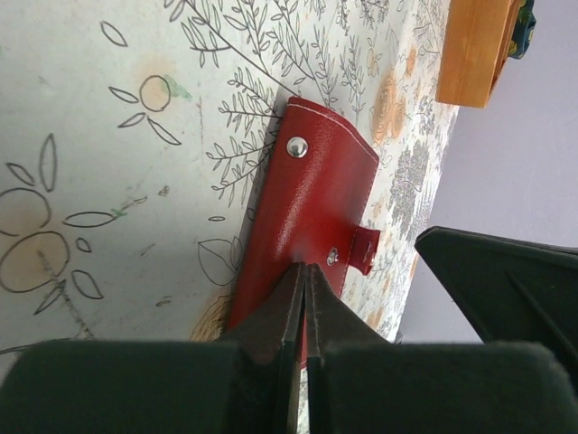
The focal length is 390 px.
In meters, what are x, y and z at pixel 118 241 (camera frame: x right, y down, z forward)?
(-0.038, 0.006, 0.089)

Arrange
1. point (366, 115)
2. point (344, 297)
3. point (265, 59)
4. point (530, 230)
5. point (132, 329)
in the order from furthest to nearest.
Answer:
point (530, 230) > point (344, 297) > point (366, 115) > point (265, 59) > point (132, 329)

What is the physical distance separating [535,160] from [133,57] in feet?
2.106

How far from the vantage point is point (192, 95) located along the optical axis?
0.098m

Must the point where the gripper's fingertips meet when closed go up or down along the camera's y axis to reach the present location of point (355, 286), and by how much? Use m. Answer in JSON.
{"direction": "down", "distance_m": 0.031}

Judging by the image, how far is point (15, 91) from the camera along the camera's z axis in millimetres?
64

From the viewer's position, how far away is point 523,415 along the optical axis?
0.029 m

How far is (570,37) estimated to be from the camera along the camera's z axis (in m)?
0.564

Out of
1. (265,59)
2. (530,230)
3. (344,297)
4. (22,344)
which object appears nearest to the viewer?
(22,344)

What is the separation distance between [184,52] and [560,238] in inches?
24.83

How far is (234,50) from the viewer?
10.6 centimetres

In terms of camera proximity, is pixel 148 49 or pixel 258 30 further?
pixel 258 30

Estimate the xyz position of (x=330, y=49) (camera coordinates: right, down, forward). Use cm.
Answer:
(1.7, -6.7, 15.5)

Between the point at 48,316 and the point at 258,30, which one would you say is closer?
the point at 48,316

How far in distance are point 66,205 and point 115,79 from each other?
26 mm

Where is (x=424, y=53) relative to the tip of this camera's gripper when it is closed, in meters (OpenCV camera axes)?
(0.097, -0.145, 0.143)

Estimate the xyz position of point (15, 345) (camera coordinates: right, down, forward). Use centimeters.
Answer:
(-5.1, 2.4, 7.5)

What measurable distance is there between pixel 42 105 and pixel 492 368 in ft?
0.251

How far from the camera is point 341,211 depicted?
0.518 feet

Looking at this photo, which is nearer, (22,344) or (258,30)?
(22,344)

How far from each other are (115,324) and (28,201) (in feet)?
0.123

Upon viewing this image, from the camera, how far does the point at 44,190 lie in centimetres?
7.2

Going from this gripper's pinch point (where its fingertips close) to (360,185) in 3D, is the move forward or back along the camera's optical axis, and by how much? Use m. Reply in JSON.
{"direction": "forward", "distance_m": 0.022}

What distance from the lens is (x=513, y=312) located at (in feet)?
0.481

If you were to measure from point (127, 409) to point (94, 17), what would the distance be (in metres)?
0.069

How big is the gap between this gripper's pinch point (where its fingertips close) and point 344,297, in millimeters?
130

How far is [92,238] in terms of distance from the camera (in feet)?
0.273
